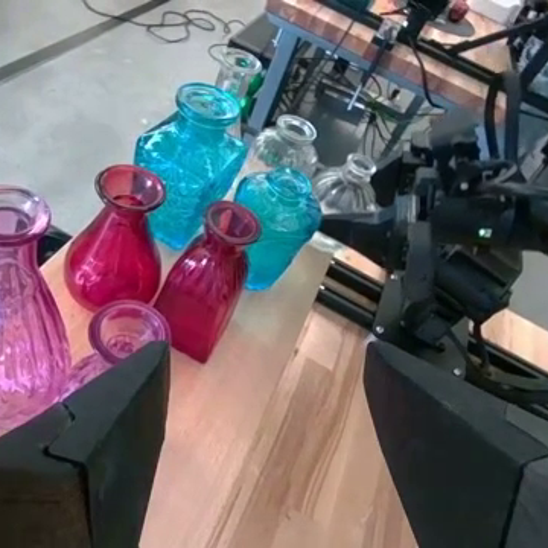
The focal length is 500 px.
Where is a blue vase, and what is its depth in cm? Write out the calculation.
Location: (187, 151)
Opposite edges: (148, 131), (226, 191)
Apparent size = √((226 − 148)² + (191 − 131)²) = 98 px
Actual size ≈ 7.2 cm
Depth = focal length × actual size / apparent size = 500 × 7.2 / 98 = 36.7 cm
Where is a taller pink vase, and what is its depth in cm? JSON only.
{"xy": [113, 267], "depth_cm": 32.7}
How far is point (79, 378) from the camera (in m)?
0.256
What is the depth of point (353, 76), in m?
2.618
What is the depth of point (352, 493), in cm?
48.2
